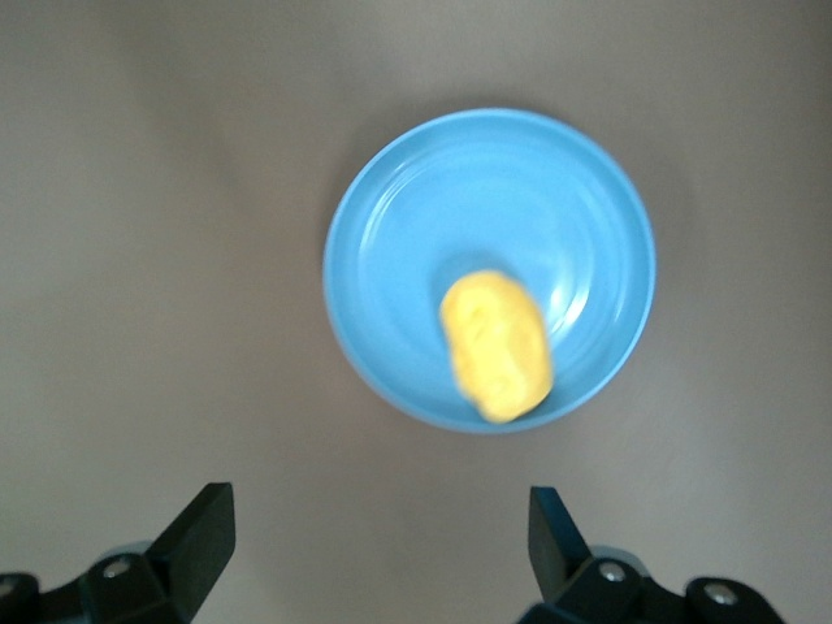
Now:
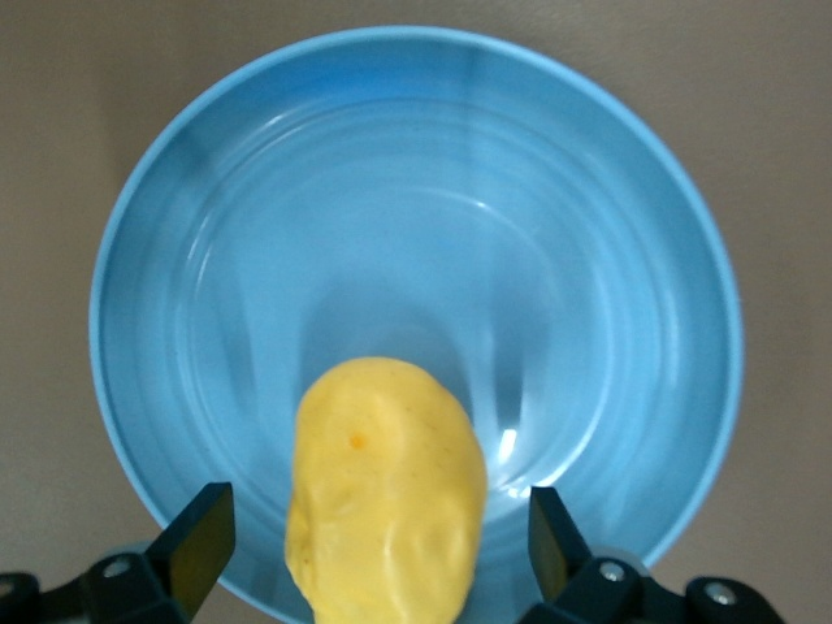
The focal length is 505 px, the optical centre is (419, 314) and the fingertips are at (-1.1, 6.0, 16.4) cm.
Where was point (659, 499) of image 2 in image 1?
[634, 308]
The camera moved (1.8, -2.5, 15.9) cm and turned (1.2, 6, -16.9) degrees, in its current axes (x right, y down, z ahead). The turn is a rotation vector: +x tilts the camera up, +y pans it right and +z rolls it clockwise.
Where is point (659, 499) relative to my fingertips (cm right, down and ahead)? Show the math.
In image 1: (634, 308)
Lens distortion: small
With the camera's turn undone = (634, 308) rotated by (-1.2, -6, 16.9) degrees = (566, 371)
Shift in y = 371 - 499 = -128 px
Pixels from centre = 371 - 314 = 57 px
Depth = (focal length * move down - pixels from centre * move ahead) / shift = (505 * (-2.5) - 57 * 15.9) / (-128) = (-1262.5 - 906.3) / (-128) = -2168.8 / (-128) = 16.9 cm
Right of the camera = (x - centre x) * depth / focal length = (659 - 419) * 16.9 / 505 = 8.0 cm
Down from the camera = (y - centre y) * depth / focal length = (499 - 314) * 16.9 / 505 = 6.2 cm
Offset = (right, down, depth) - fingertips = (8.0, 6.2, 16.9) - (-1.1, 6.0, 16.4) = (9.1, 0.2, 0.5) cm
Is that point where the fingertips would close? no
